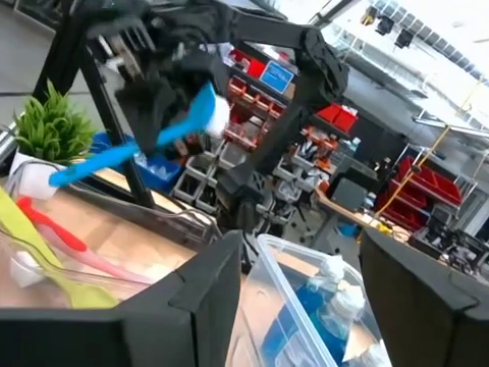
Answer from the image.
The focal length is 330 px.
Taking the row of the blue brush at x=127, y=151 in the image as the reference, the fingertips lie below it.
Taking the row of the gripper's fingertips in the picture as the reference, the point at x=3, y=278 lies below it.
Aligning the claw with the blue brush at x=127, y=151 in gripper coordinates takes 5.9 inches left and 1.1 inches down.
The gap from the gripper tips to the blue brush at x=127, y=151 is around 10.7 inches.
